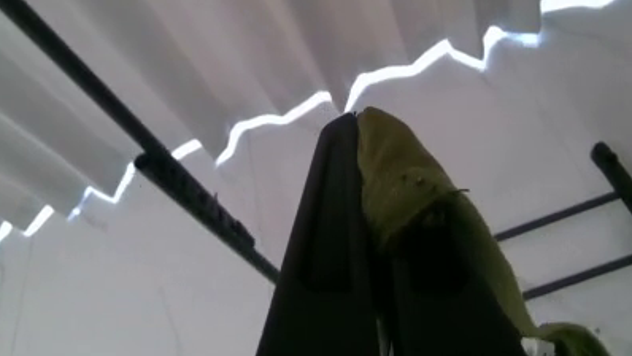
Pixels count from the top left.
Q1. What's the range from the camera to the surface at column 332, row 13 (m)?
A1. 1.316

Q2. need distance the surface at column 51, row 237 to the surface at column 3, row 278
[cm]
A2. 19.1

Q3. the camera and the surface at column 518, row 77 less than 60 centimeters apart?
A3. no

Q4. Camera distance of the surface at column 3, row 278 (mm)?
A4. 1637

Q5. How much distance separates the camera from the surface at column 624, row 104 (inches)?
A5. 48.9

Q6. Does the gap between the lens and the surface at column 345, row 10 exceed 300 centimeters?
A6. no

